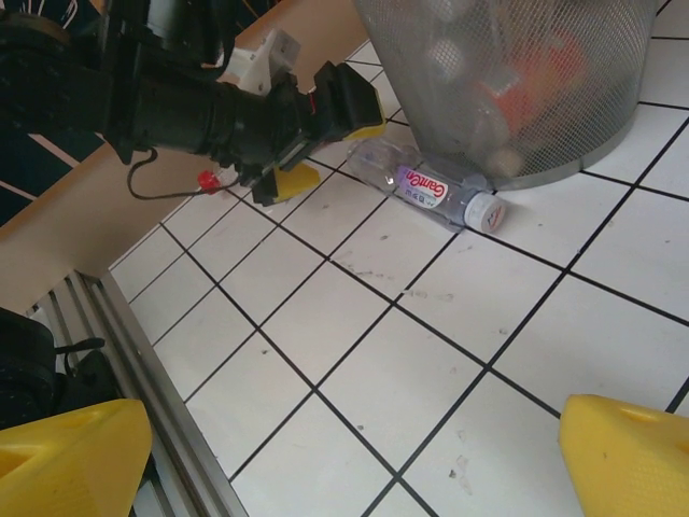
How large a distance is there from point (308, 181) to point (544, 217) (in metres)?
0.228

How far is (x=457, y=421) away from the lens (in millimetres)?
295

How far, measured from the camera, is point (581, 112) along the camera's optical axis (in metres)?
0.338

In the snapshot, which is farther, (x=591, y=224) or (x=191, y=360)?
(x=191, y=360)

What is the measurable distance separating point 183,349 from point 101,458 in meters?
0.397

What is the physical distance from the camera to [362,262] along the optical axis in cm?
42.1

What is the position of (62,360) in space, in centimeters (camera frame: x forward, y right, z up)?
(50.0, -33.4, -11.5)

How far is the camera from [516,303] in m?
0.330

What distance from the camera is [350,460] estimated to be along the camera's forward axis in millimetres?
309

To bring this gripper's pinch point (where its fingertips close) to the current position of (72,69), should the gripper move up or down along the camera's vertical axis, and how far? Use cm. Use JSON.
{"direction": "up", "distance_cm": 14.3}

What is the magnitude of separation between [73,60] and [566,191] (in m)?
0.379

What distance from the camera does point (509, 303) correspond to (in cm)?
33.2

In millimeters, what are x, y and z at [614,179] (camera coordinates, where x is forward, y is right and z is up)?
(361, 231, 72)

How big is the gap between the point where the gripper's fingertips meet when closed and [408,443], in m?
0.231

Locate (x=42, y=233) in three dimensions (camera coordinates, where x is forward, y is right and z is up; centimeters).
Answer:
(60.5, -43.4, 4.3)

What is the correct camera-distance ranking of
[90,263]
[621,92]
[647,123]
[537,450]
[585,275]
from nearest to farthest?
1. [537,450]
2. [585,275]
3. [621,92]
4. [647,123]
5. [90,263]

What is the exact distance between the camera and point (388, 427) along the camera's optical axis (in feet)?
1.024

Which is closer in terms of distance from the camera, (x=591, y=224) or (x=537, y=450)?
(x=537, y=450)

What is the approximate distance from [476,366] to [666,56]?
37.8 cm

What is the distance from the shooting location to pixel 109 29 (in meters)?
0.250

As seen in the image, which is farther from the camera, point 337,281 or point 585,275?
point 337,281

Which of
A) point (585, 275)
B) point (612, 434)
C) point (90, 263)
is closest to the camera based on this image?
point (612, 434)

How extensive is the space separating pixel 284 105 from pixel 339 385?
0.225m

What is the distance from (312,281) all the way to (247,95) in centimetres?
18.9

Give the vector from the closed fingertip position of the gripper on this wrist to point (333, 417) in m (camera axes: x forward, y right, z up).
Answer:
(0.241, -0.011, -0.087)

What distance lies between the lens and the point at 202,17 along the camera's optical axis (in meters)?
0.263

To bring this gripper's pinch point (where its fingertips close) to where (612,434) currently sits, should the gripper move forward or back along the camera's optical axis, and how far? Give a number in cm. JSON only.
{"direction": "back", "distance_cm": 1.7}
